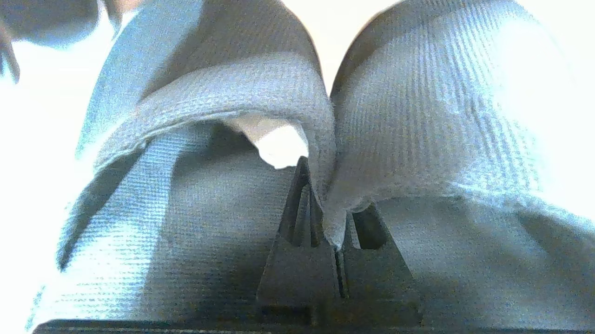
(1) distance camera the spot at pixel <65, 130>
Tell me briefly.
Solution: Maybe 30.3 cm.
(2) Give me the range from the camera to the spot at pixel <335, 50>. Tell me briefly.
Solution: 34.6 cm or so.
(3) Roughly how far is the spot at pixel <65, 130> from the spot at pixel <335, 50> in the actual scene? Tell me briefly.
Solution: About 29.9 cm, straight-line.
